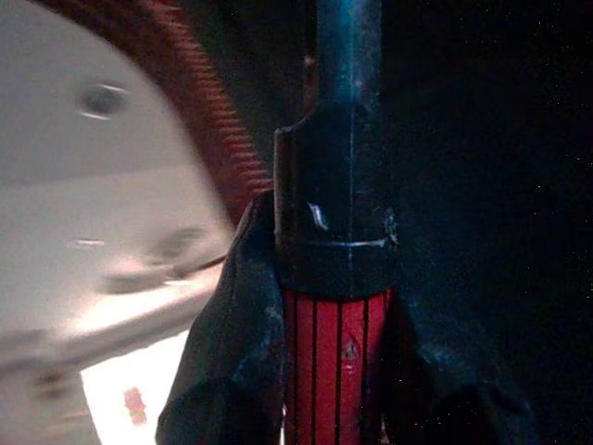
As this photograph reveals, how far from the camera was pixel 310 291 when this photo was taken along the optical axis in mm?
64

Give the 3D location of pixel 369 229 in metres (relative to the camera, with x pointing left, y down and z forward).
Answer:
(-0.011, 0.001, 0.062)

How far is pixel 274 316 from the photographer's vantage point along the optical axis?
0.197ft

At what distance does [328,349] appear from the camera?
0.07 m

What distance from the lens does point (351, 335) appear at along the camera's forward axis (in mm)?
64

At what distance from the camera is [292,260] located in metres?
0.07

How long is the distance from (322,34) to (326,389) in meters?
0.06

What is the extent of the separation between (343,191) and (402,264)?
1.9 cm

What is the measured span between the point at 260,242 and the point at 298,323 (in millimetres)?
18

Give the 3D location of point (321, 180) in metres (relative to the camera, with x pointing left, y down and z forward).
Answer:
(-0.004, -0.007, 0.062)

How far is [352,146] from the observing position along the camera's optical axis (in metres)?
0.06

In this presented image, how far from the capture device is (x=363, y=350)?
0.07m

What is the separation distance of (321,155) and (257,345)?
0.03 meters

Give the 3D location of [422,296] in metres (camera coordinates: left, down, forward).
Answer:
(-0.021, 0.012, 0.064)

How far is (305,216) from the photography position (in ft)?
0.21

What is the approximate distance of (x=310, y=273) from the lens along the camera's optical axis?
64 millimetres
